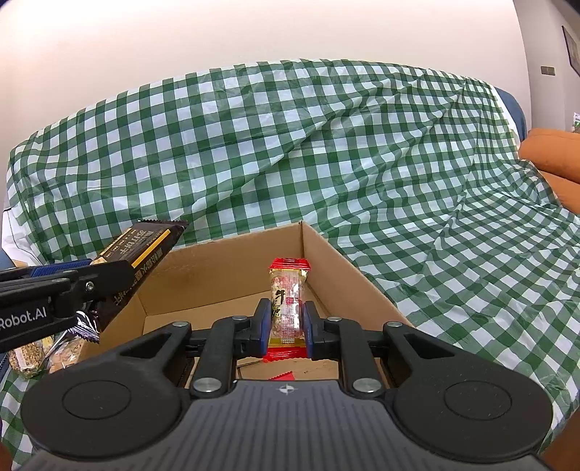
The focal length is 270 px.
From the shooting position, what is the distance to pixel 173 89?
1.767 feet

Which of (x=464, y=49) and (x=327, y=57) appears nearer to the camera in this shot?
(x=327, y=57)

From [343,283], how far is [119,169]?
55.7 centimetres

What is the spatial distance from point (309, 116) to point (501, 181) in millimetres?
745

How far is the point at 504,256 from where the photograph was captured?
44.6 centimetres

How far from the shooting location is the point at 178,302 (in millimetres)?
393

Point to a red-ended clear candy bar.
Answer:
[287,301]

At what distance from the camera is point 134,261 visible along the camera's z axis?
0.156 metres

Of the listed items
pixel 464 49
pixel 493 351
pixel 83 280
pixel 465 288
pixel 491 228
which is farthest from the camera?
pixel 464 49

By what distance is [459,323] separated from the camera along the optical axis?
1.087ft

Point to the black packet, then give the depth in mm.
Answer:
(141, 250), 165 mm

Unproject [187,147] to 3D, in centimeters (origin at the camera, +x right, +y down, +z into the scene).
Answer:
(-22.8, -21.9, 56.6)

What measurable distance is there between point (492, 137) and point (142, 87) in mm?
1184

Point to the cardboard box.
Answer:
(348, 275)

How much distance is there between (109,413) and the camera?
0.039 meters

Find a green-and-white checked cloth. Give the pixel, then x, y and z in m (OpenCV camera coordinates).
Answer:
[326,152], at (0.098, -0.221, 0.635)

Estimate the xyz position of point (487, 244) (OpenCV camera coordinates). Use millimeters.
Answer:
(461, 4, 501)

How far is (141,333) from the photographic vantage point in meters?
0.346

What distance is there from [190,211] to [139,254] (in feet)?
1.370

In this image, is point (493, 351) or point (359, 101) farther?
point (359, 101)

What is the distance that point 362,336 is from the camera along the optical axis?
0.274 ft
